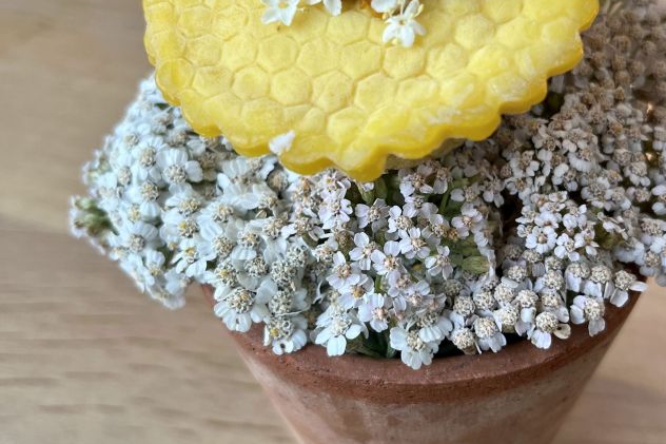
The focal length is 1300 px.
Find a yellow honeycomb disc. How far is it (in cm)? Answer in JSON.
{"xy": [349, 50], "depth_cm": 18.7}
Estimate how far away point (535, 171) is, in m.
0.205
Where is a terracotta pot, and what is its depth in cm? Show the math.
Position in the image: (428, 422)
Opposite edges: (292, 428), (564, 416)
Size in the image = sqrt((564 - 292)^2 + (428 - 416)^2) = 272 px
Physical size ≈ 4.4 cm
Depth = focal length * physical size / size in the image = 1300 * 4.4 / 272 = 21.0 cm
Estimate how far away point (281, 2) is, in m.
0.189
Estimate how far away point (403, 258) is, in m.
0.197
